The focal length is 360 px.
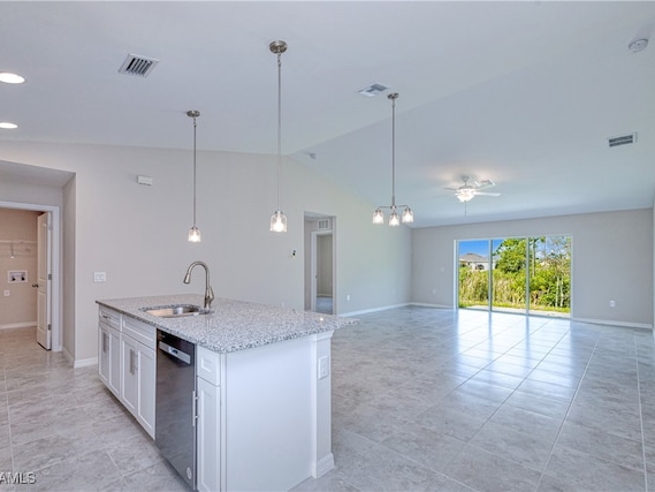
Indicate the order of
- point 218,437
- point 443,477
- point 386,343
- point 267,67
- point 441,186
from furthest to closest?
point 441,186 → point 386,343 → point 267,67 → point 443,477 → point 218,437

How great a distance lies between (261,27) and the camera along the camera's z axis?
7.35ft

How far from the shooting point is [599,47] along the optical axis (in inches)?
124

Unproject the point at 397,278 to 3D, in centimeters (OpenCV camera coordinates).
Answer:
(194, 89, 1011)

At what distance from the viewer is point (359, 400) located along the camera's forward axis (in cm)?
347

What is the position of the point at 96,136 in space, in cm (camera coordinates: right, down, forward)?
(-263, -125, 413)

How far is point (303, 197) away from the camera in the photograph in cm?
710

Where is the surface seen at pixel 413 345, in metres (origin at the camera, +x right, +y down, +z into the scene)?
(1.35, 1.55, 5.72)

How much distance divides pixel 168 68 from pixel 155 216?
9.16 feet

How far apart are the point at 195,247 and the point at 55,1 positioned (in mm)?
3807

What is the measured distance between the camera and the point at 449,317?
845cm

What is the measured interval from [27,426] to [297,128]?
3896mm

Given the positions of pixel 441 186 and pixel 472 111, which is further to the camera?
pixel 441 186

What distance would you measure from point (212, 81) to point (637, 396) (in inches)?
194

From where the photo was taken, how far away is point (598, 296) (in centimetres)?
772

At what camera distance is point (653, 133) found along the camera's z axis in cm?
460

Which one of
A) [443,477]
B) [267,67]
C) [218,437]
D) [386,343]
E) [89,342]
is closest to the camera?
[218,437]

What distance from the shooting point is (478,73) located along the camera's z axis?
323 cm

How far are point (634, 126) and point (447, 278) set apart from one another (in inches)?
237

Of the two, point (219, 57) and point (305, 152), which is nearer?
point (219, 57)

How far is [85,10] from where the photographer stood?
191cm

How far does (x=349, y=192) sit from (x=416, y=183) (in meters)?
1.71

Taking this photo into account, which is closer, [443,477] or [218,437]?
[218,437]
